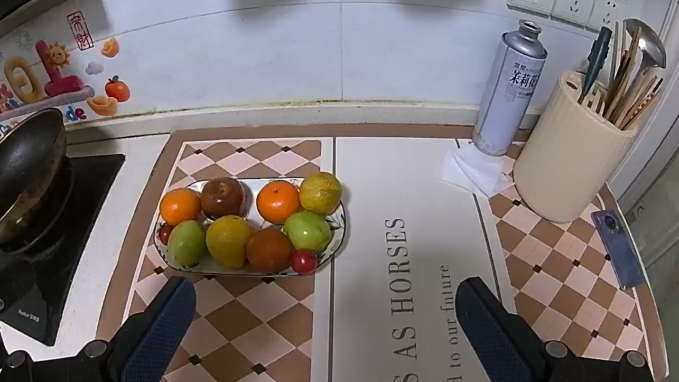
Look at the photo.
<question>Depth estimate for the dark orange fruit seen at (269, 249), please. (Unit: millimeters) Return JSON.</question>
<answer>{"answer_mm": 369}</answer>
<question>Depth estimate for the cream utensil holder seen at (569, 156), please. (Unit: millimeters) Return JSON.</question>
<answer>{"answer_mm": 358}</answer>
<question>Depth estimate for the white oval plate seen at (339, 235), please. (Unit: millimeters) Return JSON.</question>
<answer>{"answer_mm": 421}</answer>
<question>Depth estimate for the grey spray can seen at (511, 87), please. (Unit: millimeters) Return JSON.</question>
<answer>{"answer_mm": 428}</answer>
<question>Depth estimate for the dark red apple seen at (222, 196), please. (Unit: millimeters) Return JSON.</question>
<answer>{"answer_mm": 423}</answer>
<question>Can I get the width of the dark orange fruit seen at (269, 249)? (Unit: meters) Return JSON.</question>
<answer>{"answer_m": 0.051}</answer>
